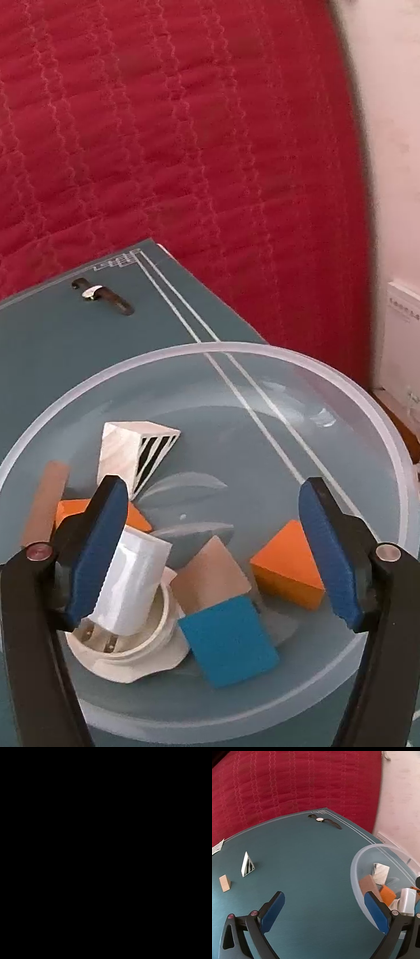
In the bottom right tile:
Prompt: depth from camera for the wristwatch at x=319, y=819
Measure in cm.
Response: ~39.2 cm

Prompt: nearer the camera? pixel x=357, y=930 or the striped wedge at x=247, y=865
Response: Pixel x=357, y=930

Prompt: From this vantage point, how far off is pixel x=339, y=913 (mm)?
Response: ~136 mm

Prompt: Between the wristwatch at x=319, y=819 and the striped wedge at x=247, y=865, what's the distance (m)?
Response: ~0.313 m

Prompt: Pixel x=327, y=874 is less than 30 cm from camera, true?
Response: Yes

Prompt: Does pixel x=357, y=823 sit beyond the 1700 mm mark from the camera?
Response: No

